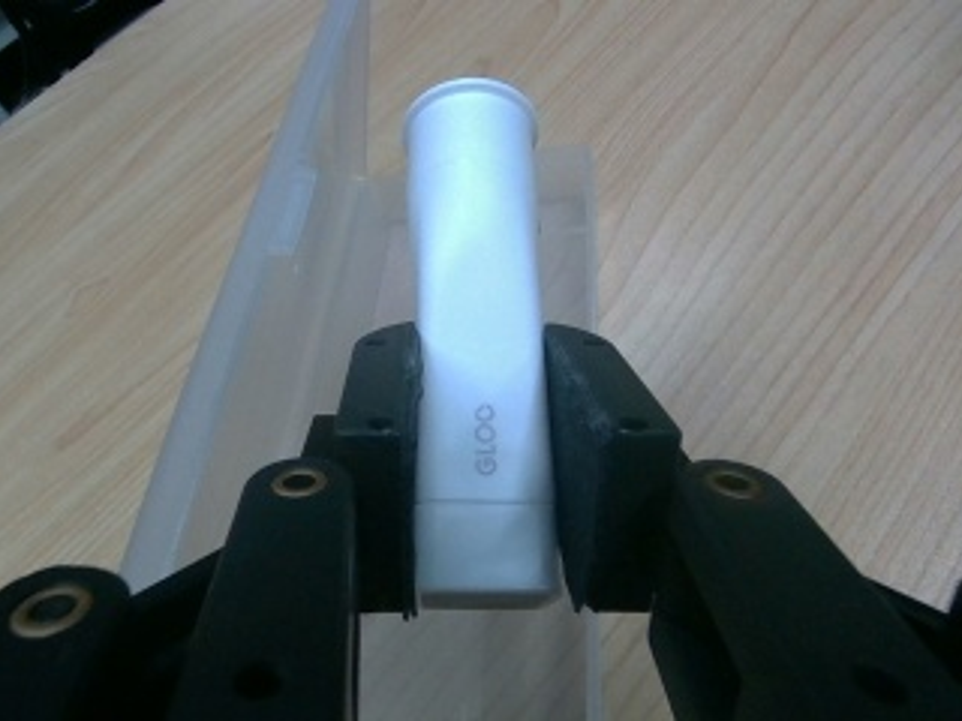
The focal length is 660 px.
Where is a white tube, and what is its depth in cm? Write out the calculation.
Location: (473, 316)
Edge pixels: (422, 345), (542, 342)
Size in the image = sqrt((542 - 422)^2 + (345 - 342)^2) = 120 px
Physical size: about 1.8 cm
Distance = focal length * physical size / size in the image = 660 * 1.8 / 120 = 9.9 cm
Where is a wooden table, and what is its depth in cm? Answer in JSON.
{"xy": [7, 301], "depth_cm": 27.0}
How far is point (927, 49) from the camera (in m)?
0.20
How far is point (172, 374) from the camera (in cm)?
21.7
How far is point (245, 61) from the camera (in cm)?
32.1
